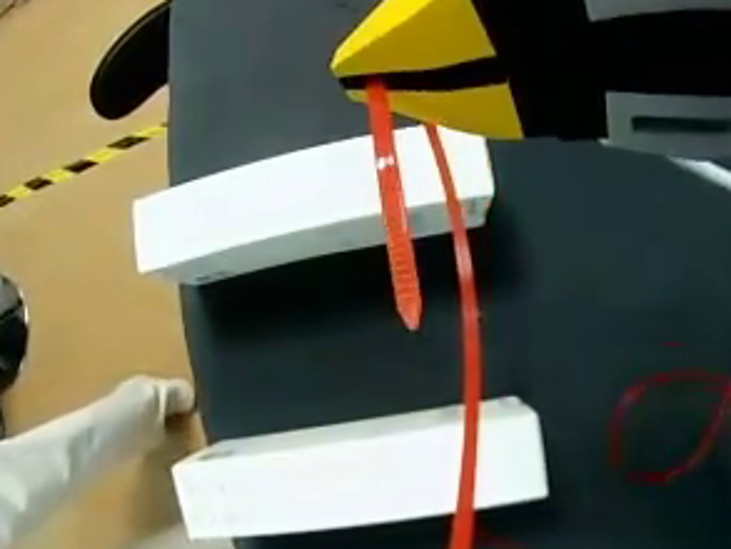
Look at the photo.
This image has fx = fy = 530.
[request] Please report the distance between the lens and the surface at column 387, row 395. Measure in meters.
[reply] 0.462 m
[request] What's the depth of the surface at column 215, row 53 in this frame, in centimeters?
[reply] 53.6 cm
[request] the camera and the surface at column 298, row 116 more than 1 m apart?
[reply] Nope
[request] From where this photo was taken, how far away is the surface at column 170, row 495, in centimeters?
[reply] 131.0 cm
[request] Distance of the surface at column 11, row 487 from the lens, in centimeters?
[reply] 66.4 cm
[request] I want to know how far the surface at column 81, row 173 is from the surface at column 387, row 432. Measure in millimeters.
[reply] 1483 mm
